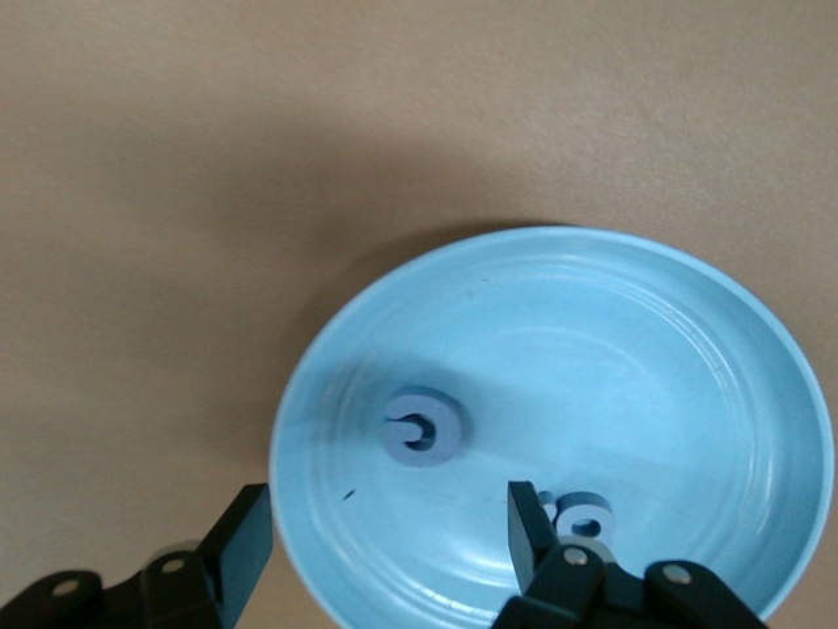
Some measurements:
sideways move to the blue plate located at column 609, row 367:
Right 3 inches.
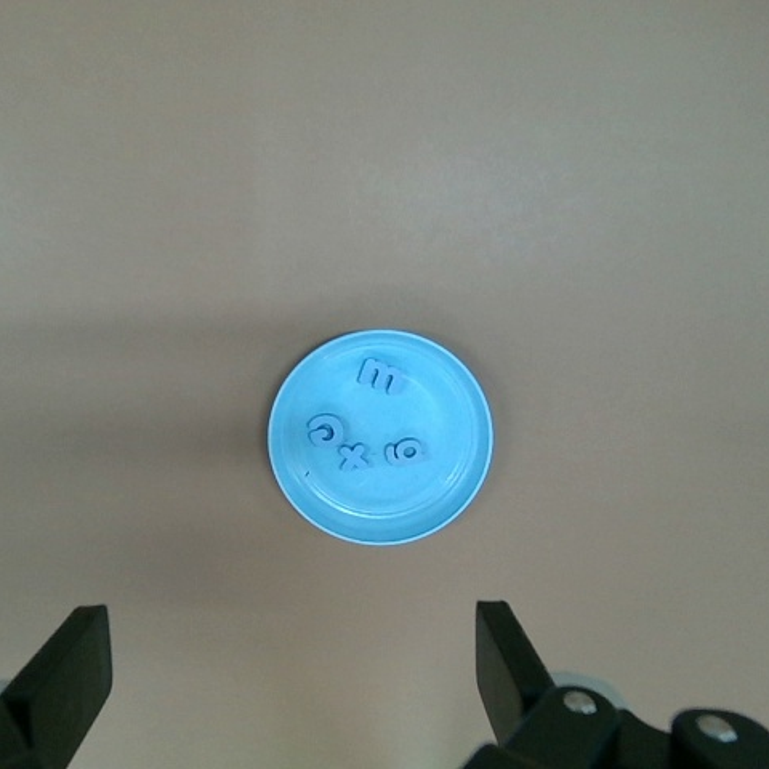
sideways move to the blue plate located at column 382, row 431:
Right 2 inches.
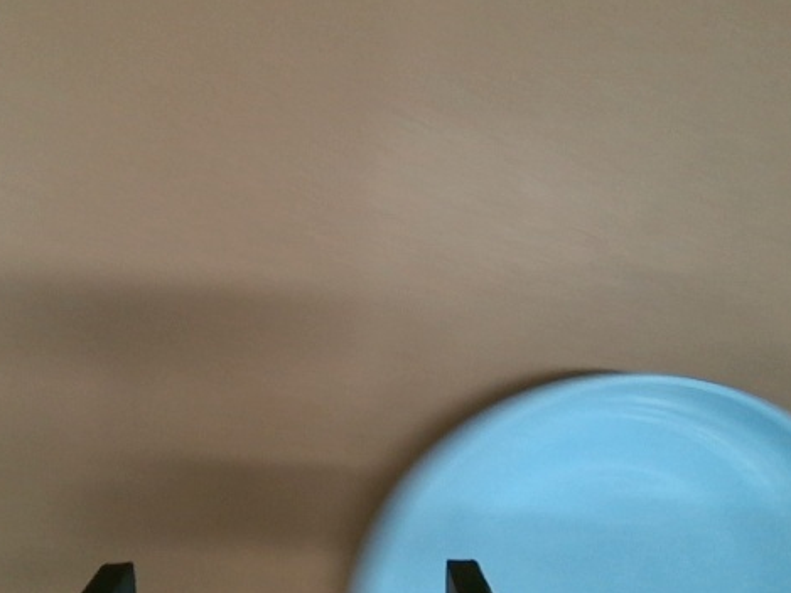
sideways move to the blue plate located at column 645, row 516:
Right 5 inches.
